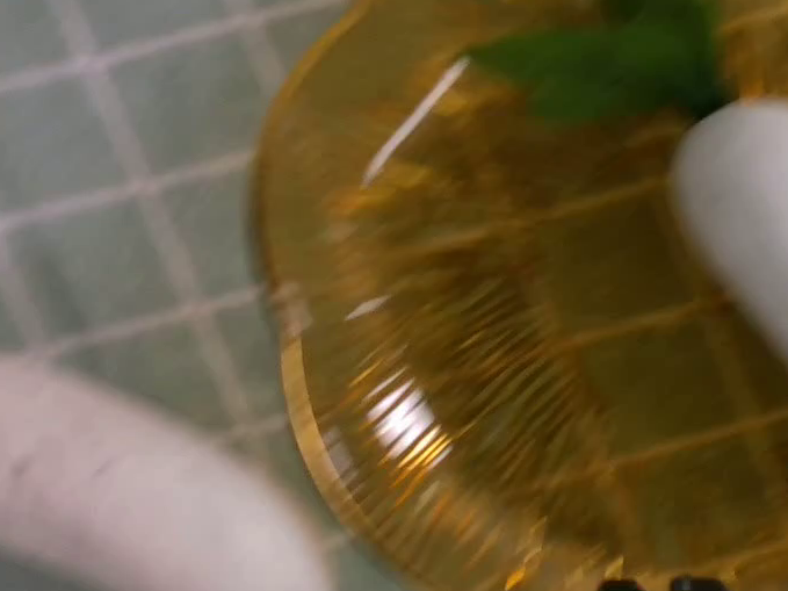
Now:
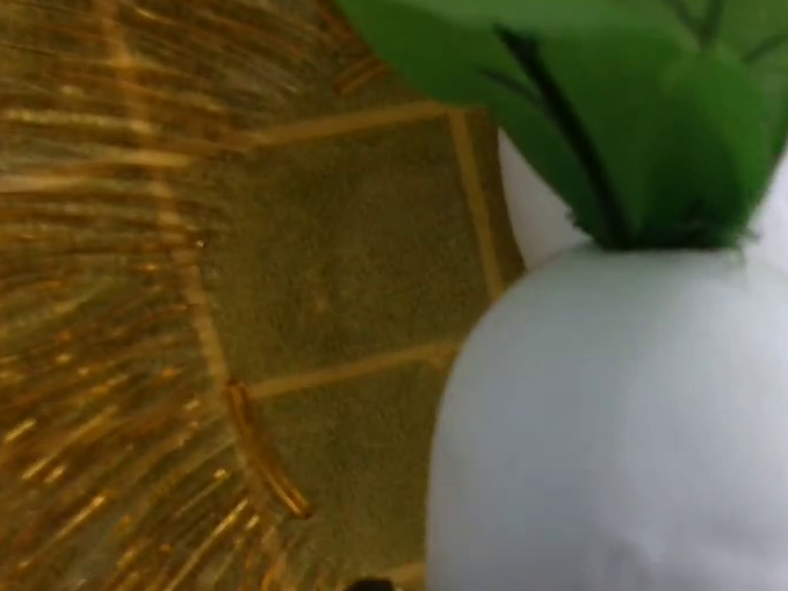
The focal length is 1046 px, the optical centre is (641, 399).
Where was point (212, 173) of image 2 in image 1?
[479, 280]
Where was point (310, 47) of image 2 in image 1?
[523, 211]
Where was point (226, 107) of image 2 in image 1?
[485, 246]
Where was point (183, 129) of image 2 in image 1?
[465, 259]
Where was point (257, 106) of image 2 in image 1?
[499, 244]
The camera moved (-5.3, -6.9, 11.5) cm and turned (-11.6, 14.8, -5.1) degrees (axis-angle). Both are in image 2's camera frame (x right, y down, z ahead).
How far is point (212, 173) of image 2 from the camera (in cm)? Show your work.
In image 1: (479, 280)
Lens distortion: small
Corrected for the turn = (479, 280) rotated by (11.6, -14.8, 5.1) degrees = (191, 8)
Disparity in y = 8 - 173 = -165 px
Pixels from centre = 8 - 399 = -391 px
Depth = (focal length * move down - pixels from centre * move ahead) / disparity = (1046 * (-6.9) - (-391) * 11.5) / (-165) = (-7217.4 - (-4496.5)) / (-165) = -2720.9 / (-165) = 16.5 cm
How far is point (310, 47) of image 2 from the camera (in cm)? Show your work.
In image 1: (523, 211)
Lens distortion: small
Corrected for the turn = (523, 211) rotated by (11.6, -14.8, 5.1) degrees = (247, -65)
Disparity in y = -65 - 47 = -112 px
Pixels from centre = -65 - 399 = -464 px
Depth = (focal length * move down - pixels from centre * move ahead) / disparity = (1046 * (-6.9) - (-464) * 11.5) / (-112) = (-7217.4 - (-5336)) / (-112) = -1881.4 / (-112) = 16.8 cm
